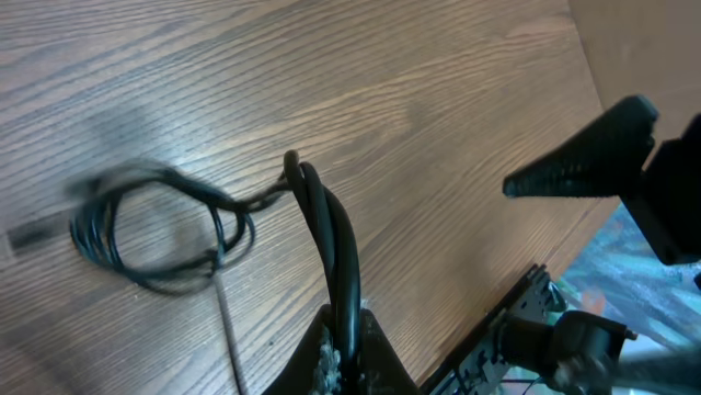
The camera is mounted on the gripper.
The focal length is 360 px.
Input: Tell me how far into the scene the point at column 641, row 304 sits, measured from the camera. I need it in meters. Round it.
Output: The point at column 641, row 304 sits about 0.92 meters away.
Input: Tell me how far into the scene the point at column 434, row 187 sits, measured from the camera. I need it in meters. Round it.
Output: The point at column 434, row 187 sits about 0.49 meters away.
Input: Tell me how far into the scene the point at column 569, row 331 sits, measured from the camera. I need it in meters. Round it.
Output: The point at column 569, row 331 sits about 0.40 meters away.
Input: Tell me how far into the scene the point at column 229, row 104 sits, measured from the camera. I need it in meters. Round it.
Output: The point at column 229, row 104 sits about 0.36 meters away.
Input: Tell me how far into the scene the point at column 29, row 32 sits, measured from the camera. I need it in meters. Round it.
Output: The point at column 29, row 32 sits about 0.28 meters away.
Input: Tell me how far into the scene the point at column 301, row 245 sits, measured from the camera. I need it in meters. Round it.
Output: The point at column 301, row 245 sits about 0.38 meters away.
